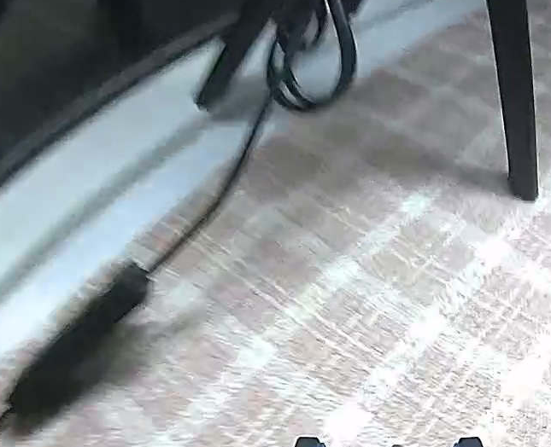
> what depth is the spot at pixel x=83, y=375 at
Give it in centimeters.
19.8 centimeters.
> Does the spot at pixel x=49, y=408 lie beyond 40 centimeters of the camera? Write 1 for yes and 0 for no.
0
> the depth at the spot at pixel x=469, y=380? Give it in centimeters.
Somewhere near 18.8 centimeters.
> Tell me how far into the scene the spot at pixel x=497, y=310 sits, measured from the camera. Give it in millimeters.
Approximately 207 millimeters.
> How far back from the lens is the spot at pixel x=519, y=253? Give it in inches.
8.9 inches.
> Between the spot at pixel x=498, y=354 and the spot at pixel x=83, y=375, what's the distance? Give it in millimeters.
Just about 169 millimeters.
